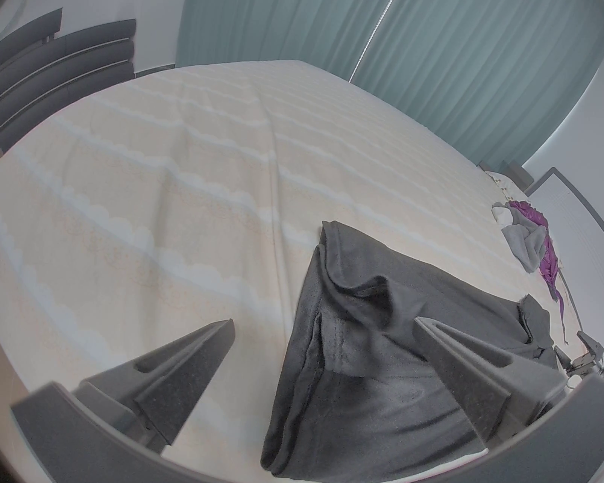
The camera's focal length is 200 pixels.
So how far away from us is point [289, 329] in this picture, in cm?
12.7 cm
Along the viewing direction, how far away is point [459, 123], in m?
1.054 m
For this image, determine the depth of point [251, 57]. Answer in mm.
1166 mm
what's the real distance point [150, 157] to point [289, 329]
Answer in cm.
21.3 cm
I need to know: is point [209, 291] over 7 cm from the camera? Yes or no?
yes
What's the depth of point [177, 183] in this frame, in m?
0.161 m
